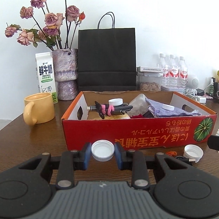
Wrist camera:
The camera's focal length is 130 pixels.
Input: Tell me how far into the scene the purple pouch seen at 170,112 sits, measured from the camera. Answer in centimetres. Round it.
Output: 25
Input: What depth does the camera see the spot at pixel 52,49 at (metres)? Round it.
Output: 0.51
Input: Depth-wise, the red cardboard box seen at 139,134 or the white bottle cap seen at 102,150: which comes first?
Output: white bottle cap
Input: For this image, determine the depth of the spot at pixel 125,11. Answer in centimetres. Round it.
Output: 55
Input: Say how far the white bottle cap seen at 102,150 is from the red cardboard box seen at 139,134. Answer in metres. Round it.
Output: 0.11
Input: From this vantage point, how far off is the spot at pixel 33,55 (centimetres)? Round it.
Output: 61
